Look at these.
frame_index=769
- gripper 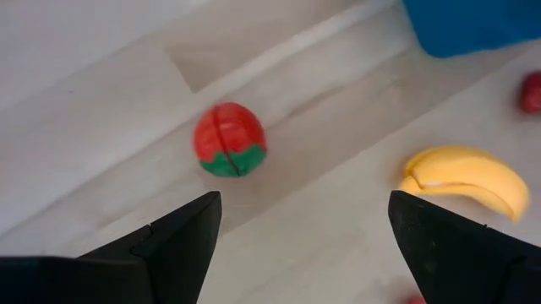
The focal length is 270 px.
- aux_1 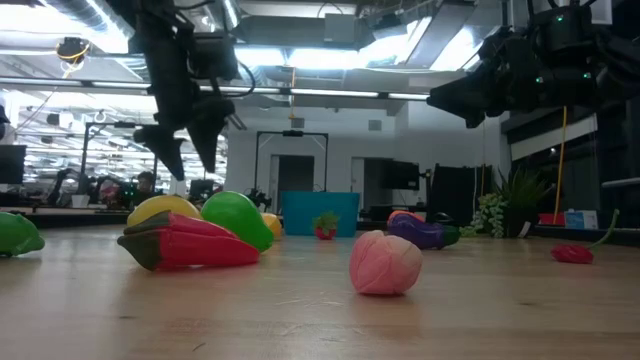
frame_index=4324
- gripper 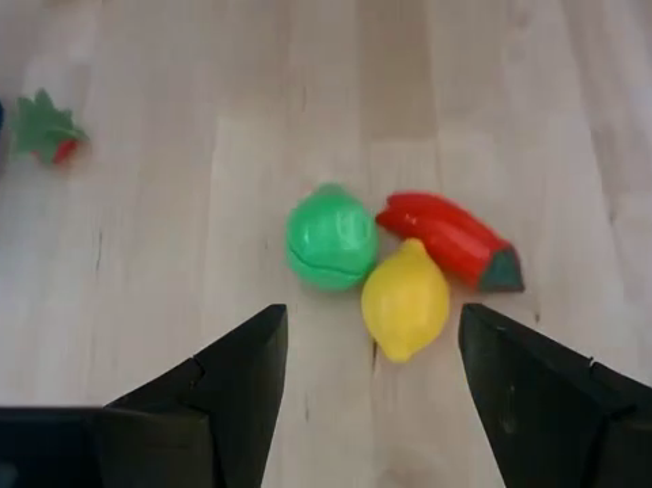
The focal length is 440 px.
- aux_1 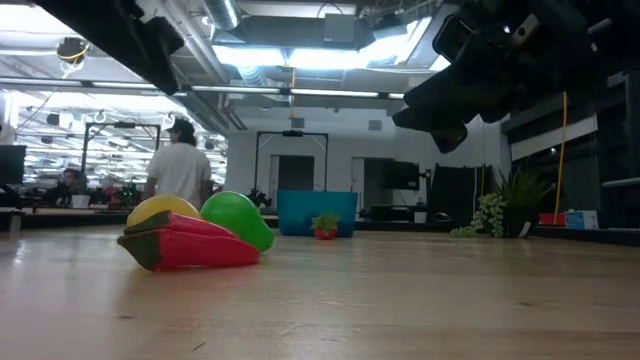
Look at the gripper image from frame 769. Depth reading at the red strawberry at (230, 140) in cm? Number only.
14
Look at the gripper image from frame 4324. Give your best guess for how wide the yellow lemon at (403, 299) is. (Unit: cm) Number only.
4
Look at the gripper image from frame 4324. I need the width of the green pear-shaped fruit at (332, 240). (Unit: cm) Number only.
5
